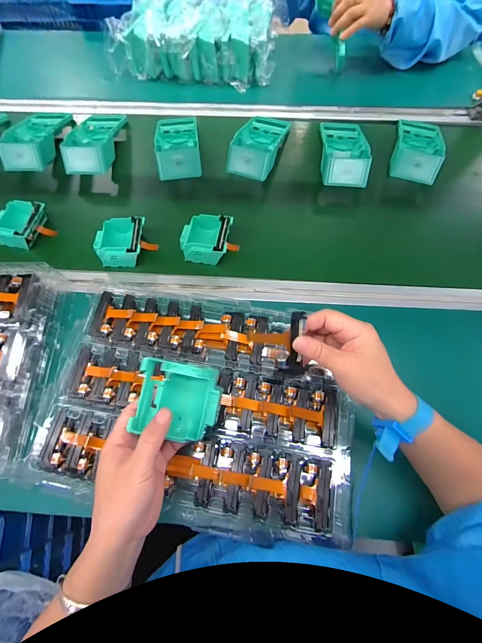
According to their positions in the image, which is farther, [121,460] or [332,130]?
[332,130]

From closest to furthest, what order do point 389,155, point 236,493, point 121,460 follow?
point 121,460, point 236,493, point 389,155

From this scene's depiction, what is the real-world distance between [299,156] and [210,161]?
0.594 ft

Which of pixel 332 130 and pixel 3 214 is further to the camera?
pixel 332 130

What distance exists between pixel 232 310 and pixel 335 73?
2.317ft

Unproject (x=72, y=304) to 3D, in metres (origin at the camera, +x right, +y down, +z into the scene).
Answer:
(-0.263, -0.027, 0.469)

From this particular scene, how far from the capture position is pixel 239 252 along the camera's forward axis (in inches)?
22.18

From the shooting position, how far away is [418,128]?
2.064 feet

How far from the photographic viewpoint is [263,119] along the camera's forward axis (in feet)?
2.085

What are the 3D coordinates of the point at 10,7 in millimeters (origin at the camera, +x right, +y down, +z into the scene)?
(-986, -1341, 1282)

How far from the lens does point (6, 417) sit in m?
0.365

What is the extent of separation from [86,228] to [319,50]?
0.766 meters

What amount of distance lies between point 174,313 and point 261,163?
12.98 inches

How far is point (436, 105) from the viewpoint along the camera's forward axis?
0.668 meters

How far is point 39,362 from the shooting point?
407mm

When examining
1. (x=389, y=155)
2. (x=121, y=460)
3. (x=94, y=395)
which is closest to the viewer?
(x=121, y=460)

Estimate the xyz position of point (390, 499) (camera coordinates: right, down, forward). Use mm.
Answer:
(179, 212, 358)

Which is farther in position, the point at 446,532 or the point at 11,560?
the point at 11,560

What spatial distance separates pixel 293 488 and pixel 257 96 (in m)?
0.840

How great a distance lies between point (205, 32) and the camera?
25.29 inches

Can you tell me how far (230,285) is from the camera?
485mm

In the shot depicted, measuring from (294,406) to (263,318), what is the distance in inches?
4.87

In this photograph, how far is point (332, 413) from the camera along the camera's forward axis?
0.369 m
